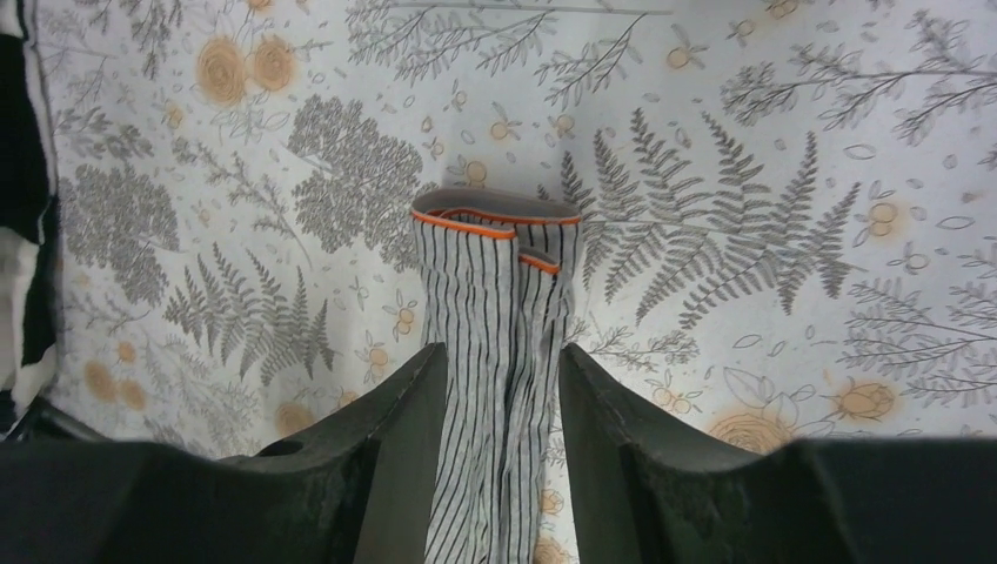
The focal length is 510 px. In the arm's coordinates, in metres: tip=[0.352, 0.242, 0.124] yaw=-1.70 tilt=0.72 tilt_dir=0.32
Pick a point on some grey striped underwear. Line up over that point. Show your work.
Grey striped underwear: at (496, 237)
Spot straight below the gripper: (587, 271)
Error right in the image ~ -0.036 m
Error up in the image ~ 0.020 m
Image right, in the arm's axes = (cos(yaw), sin(yaw)) = (cos(-1.70), sin(-1.70)) = (-0.129, -0.992)
Image up, in the arm's axes = (-sin(yaw), cos(yaw)) = (0.992, -0.129)
Move = error right * image right + error up * image up = -0.036 * (-0.129, -0.992) + 0.020 * (0.992, -0.129) = (0.024, 0.033) m
New position = tip + move = (0.352, 0.242) + (0.024, 0.033) = (0.376, 0.275) m
Length of the move = sqrt(0.024**2 + 0.033**2) = 0.041 m
Lined up before moving (within 0.02 m)? 0.041 >= 0.02, so no
